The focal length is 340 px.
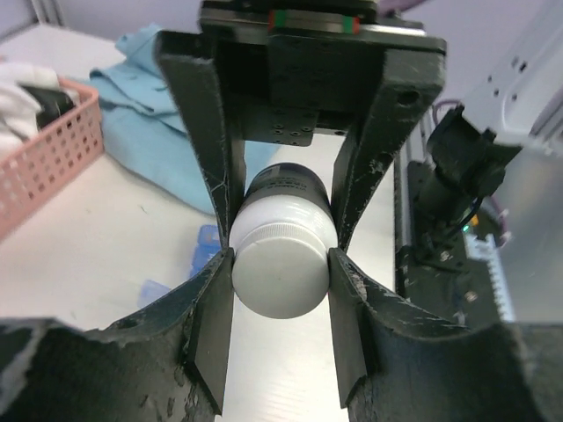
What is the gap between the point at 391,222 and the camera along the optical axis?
457mm

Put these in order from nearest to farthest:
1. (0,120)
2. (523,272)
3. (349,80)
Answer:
(349,80) < (0,120) < (523,272)

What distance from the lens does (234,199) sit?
0.164 metres

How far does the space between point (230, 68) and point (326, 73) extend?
43mm

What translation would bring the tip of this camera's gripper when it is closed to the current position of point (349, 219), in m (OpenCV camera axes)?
(0.032, -0.015, 0.014)

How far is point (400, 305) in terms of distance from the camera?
85mm

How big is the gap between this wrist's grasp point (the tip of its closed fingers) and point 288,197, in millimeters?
25

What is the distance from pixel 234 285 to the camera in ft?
0.454

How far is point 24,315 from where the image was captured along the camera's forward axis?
30.4 cm

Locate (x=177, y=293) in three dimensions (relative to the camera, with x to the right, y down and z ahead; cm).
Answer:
(-3.0, 2.3, 9.5)

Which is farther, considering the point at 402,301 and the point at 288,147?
the point at 288,147

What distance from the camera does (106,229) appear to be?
37.7 cm

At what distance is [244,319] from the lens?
336 mm

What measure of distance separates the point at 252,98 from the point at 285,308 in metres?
0.095

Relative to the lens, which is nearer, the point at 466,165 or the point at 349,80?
the point at 349,80

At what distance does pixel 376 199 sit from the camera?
48.3 cm

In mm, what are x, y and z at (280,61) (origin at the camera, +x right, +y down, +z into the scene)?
(-2, -55, 125)

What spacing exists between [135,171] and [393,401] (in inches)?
17.36

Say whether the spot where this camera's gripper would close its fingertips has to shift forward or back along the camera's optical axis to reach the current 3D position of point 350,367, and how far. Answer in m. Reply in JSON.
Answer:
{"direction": "back", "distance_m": 0.054}

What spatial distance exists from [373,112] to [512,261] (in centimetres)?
42.5

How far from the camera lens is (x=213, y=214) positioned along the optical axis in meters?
0.414

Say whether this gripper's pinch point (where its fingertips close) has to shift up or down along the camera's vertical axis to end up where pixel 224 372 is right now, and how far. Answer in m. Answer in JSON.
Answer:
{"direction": "down", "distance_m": 0.036}

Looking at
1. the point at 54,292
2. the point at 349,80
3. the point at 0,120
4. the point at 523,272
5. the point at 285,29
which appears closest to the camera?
the point at 285,29

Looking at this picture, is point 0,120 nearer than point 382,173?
No

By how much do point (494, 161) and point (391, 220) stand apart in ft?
0.471

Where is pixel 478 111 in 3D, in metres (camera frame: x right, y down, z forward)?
(0.202, -0.104, 0.357)

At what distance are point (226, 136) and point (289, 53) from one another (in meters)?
0.042
